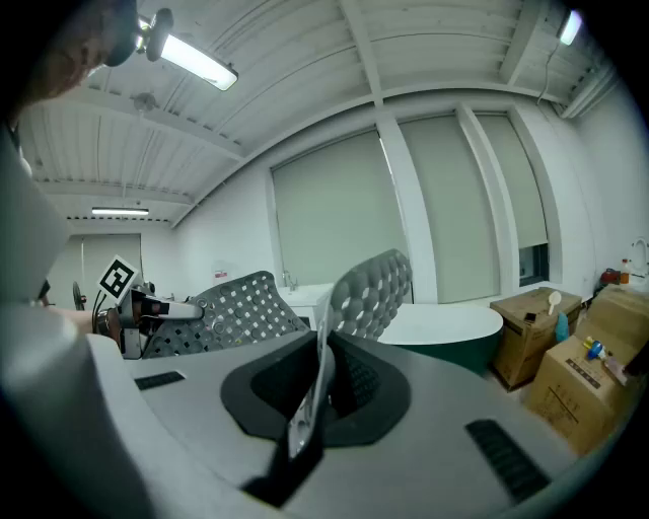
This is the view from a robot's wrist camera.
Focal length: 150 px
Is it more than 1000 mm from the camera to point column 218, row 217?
Yep
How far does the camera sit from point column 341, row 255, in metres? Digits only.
1.399
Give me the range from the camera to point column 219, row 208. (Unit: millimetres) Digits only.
2467
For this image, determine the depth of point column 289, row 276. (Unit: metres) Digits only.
1.924
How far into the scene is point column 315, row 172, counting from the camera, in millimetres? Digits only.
1365
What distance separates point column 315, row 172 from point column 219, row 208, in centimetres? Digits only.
218.8
